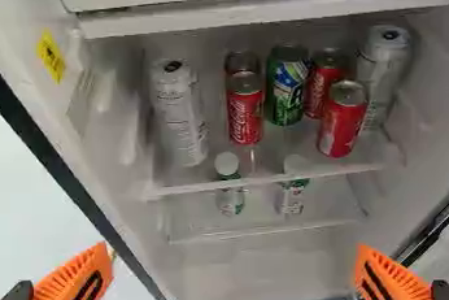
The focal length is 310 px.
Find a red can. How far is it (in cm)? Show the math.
Position in the image: (345, 107)
Opposite edges: (328, 154), (354, 82)
Size in the image = sqrt((354 - 328)**2 + (154 - 82)**2) = 77 px
True size ~ 10.5 cm
Depth = focal length * true size / size in the image = 310 * 10.5 / 77 = 42.3 cm
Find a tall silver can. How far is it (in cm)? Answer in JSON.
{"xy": [175, 88], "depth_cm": 36.5}
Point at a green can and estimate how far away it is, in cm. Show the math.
Position in the image: (288, 69)
Opposite edges: (285, 125), (288, 45)
Size in the image = sqrt((288 - 285)**2 + (125 - 45)**2) = 80 px
True size ~ 12.0 cm
Depth = focal length * true size / size in the image = 310 * 12.0 / 80 = 46.5 cm
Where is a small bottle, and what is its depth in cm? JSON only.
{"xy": [230, 198], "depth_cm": 57.3}
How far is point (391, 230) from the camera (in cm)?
53.4
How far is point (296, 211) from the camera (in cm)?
60.1
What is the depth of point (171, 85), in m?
0.363
